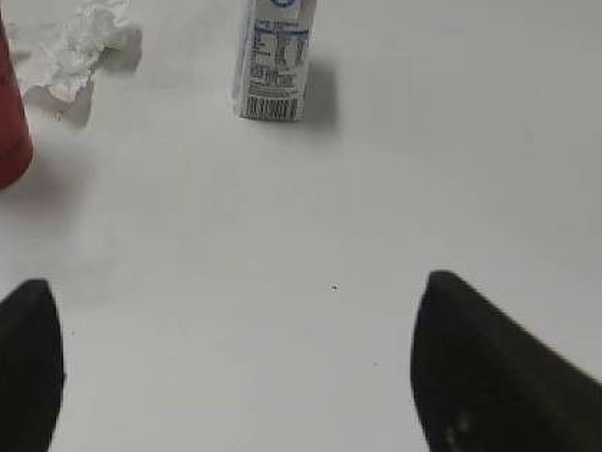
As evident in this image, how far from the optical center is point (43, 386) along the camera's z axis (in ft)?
0.356

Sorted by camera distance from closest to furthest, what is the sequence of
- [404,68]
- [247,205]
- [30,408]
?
[30,408] < [247,205] < [404,68]

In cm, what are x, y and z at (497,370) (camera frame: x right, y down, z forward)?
(2.5, 1.8, 9.2)

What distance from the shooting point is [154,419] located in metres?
0.311

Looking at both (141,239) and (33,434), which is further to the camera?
(141,239)

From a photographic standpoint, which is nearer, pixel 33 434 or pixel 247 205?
pixel 33 434

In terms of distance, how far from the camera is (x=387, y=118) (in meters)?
0.446

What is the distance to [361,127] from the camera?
43.9 centimetres

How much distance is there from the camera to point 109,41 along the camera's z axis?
42.6 cm

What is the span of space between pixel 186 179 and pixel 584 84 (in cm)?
28.4

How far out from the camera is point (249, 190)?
1.298ft

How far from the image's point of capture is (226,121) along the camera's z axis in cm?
42.5

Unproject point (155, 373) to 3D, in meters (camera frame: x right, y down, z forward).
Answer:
(-0.067, 0.067, 0.324)

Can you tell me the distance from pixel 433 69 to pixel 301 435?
0.272 m

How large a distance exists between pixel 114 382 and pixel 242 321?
2.62 inches

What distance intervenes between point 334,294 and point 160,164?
12.4cm

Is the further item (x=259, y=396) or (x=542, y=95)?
(x=542, y=95)

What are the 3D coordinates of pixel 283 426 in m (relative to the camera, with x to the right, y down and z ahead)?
(-0.008, 0.088, 0.319)

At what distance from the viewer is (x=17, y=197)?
36.9cm

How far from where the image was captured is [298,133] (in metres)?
0.428

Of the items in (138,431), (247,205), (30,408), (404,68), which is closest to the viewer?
(30,408)

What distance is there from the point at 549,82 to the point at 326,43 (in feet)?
0.501

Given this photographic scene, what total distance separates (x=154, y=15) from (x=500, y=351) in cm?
43.2
